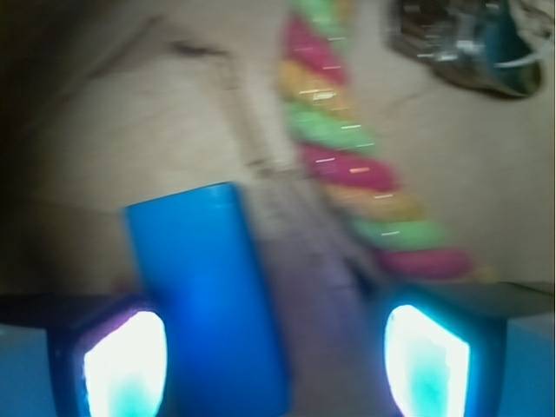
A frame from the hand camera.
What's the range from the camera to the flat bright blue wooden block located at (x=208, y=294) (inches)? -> ~3.0 in.
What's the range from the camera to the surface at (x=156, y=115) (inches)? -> ~3.3 in.
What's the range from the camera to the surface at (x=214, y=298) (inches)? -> ~3.0 in.
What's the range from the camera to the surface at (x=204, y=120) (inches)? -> ~3.3 in.
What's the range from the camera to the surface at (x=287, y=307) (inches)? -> ~3.4 in.
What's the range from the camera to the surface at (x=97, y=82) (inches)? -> ~3.3 in.
